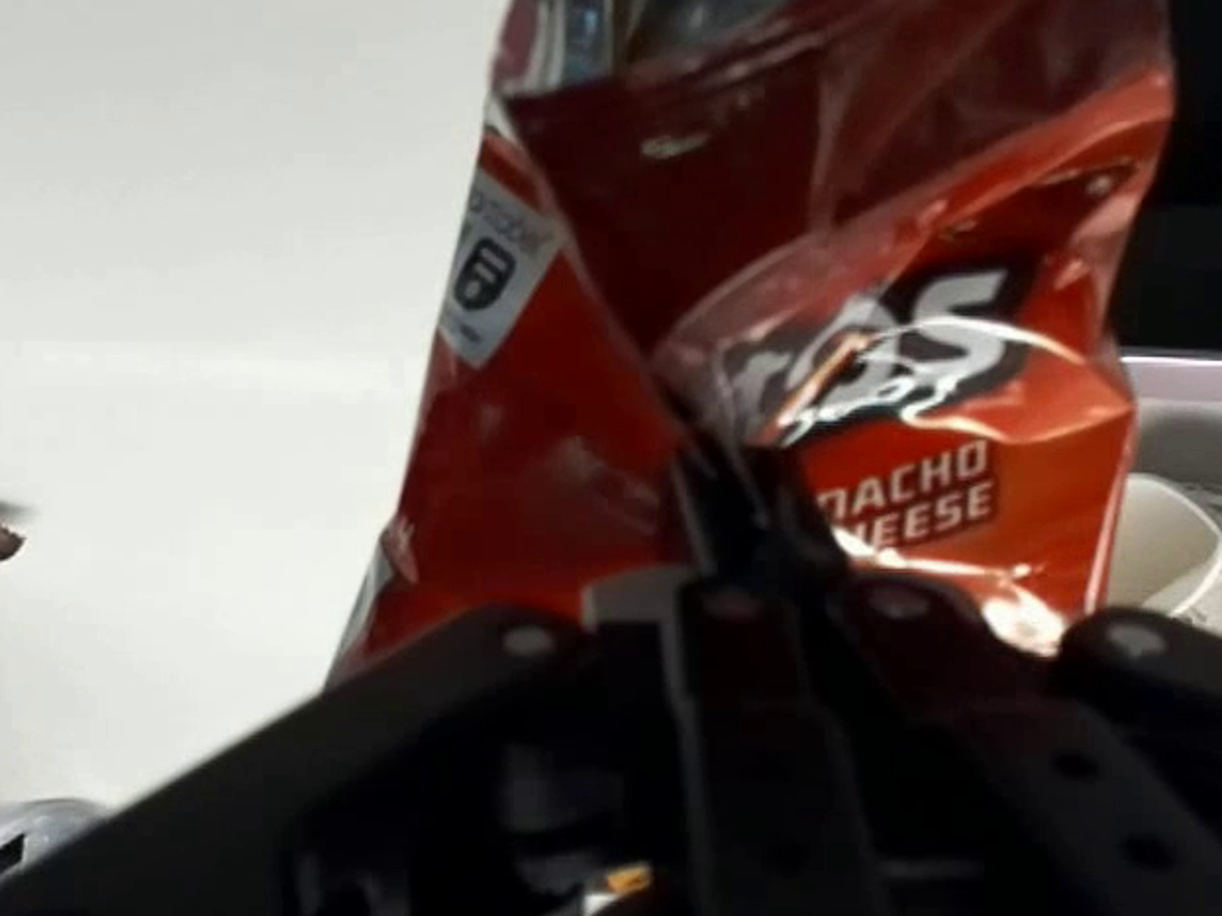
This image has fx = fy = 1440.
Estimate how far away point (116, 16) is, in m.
0.30
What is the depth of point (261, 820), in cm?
9.7
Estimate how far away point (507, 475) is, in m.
0.16
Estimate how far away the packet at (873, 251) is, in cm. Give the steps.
Actual span ≈ 6.9 cm
Edges: (467, 203), (1116, 280)
Apparent span = √((1116 - 467)² + (280 - 203)²) = 654 px
Distance from the camera = focal length × actual span / apparent span = 1440 × 6.9 / 654 = 15.2 cm
